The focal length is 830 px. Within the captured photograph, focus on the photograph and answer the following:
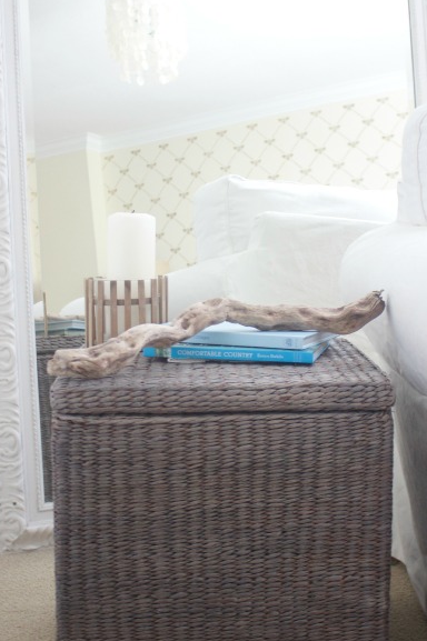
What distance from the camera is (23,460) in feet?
6.15

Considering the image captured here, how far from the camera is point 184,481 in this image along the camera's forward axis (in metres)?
1.06

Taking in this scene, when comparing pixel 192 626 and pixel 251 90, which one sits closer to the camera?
pixel 192 626

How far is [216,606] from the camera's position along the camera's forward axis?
1.08 metres

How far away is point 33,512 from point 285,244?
0.82 meters

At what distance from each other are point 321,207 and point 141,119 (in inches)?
18.8

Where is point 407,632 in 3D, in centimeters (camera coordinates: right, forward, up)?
(31, 135, -50)

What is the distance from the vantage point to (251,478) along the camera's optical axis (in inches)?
41.7

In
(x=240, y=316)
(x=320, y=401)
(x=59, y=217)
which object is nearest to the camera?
(x=320, y=401)

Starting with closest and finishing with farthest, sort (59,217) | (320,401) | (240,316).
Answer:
(320,401), (240,316), (59,217)

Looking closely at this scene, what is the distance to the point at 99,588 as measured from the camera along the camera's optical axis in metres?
1.08

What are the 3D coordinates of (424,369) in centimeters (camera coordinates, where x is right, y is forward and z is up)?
(27, 106, -6)

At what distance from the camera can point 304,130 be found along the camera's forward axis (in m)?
2.04

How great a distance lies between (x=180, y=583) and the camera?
1.08m

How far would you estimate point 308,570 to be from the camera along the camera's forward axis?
107cm

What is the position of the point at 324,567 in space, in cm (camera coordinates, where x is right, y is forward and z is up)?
(14, 107, -32)

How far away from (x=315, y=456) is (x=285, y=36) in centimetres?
134

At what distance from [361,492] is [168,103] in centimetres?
121

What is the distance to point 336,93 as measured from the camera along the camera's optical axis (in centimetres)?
205

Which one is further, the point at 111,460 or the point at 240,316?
the point at 240,316

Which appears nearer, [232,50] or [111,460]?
[111,460]

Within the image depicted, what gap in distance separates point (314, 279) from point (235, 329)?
0.63 m

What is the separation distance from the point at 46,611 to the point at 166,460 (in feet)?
1.99
